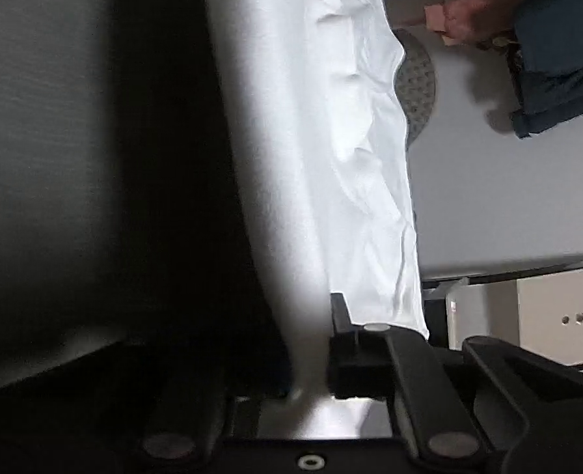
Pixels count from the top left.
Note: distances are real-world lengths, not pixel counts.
distance from the spot at pixel 13,186 to the spot at pixel 490,299 is roughly 1569 millimetres
Between the spot at pixel 13,186 and the spot at pixel 554,174, the nearer to the camera turns out to be the spot at pixel 13,186.
Of the spot at pixel 490,299 and the spot at pixel 85,332, the more distant from the viewpoint is the spot at pixel 490,299.
Measured point to point, the spot at pixel 578,254 and the spot at pixel 85,332 are 1601 millimetres apart.
The spot at pixel 554,71 appears at a camera distance of 1148 millimetres.
